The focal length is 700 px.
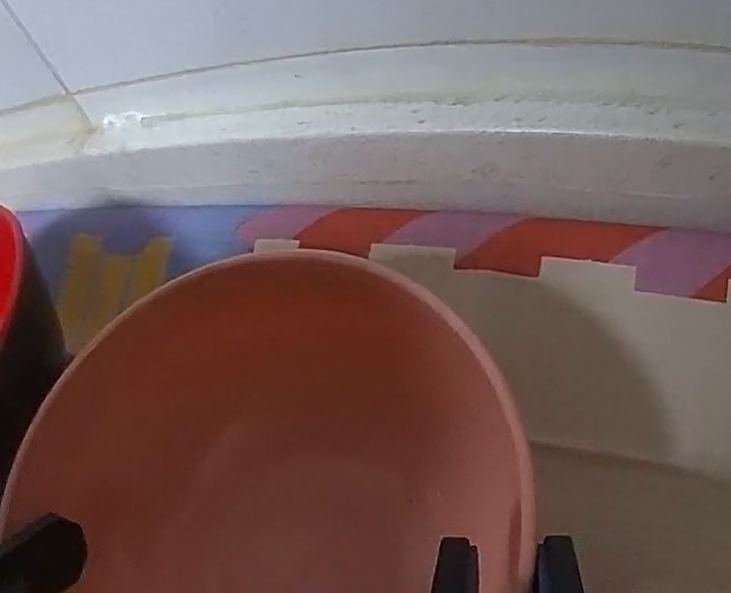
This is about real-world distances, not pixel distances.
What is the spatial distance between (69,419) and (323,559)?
0.072 meters

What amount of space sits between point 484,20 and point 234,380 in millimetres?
110

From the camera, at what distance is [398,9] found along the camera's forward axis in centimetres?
17.1

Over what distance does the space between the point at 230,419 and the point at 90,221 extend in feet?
0.447

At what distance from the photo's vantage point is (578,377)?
0.541 feet

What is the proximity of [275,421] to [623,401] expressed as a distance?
86 millimetres

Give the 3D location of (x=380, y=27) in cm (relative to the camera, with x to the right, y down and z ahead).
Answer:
(0.2, -7.2, 17.7)

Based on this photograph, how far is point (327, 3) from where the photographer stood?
0.176 metres

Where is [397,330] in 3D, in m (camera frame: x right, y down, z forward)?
(0.007, 0.007, 0.151)

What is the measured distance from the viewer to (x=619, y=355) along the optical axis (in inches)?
6.41

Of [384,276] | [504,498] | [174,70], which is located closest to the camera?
[504,498]

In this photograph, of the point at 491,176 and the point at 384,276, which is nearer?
the point at 384,276

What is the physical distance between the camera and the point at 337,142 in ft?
0.660

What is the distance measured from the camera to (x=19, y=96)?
0.251 meters

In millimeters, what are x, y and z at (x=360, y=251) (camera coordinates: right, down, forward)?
(-2, -13, 207)

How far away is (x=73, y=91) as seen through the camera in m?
0.239

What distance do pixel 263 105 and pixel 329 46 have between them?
3.4 centimetres

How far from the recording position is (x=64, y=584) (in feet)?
0.459

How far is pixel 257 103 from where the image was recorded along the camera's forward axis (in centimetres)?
21.4

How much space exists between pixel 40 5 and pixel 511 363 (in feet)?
0.632

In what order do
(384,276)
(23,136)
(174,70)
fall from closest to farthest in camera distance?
(384,276)
(174,70)
(23,136)

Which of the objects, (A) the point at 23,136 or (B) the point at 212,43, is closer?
(B) the point at 212,43

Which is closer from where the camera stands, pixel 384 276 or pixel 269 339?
pixel 384 276
